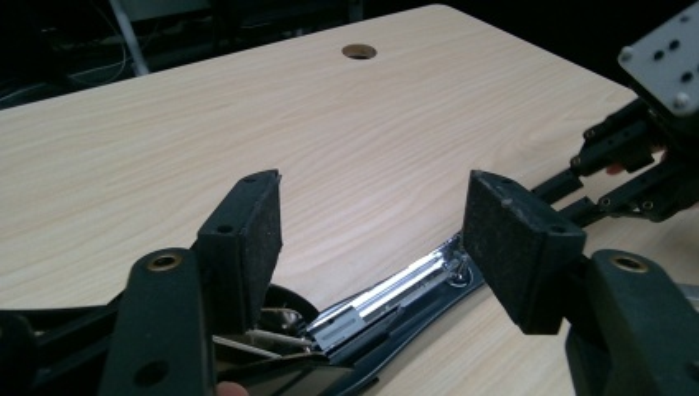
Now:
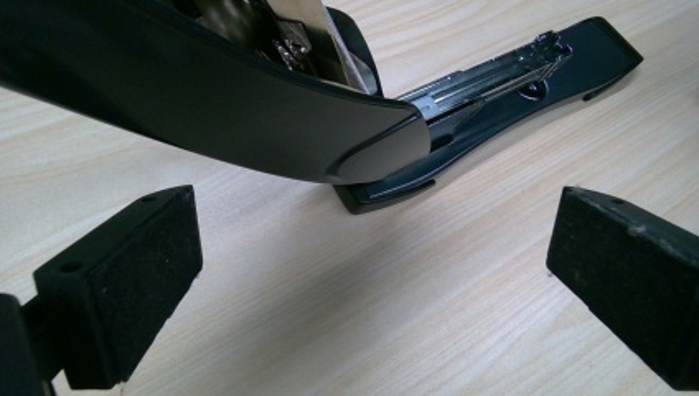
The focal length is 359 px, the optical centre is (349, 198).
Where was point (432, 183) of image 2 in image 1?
[376, 382]
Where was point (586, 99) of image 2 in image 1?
hidden
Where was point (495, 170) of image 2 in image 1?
[436, 358]
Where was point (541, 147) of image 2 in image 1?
[477, 327]
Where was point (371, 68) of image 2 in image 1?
[293, 305]
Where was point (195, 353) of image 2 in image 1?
out of view
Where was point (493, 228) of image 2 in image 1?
out of view
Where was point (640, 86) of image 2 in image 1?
hidden
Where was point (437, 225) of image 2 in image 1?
out of view
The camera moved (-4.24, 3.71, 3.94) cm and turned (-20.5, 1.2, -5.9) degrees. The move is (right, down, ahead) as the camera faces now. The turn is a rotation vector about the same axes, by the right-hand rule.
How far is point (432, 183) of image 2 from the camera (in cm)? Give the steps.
Match in image 1: (376, 382)
Lens distortion: small
With the camera's turn undone = (376, 382) rotated by (20.5, -1.2, 5.9) degrees = (355, 241)
Parallax in x = 355 - 432 = -77 px
Pixels from centre = 355 - 349 = 6 px
Depth = (focal length * move right - pixels from centre * move ahead) / parallax = (359 * (-4.24) - 6 * 3.94) / (-77) = (-1522.16 - 23.64) / (-77) = -1545.8 / (-77) = 20.1 cm
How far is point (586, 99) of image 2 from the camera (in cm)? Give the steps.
Match in image 1: hidden, so can't triangulate
Depth by eye ~ 23.8 cm
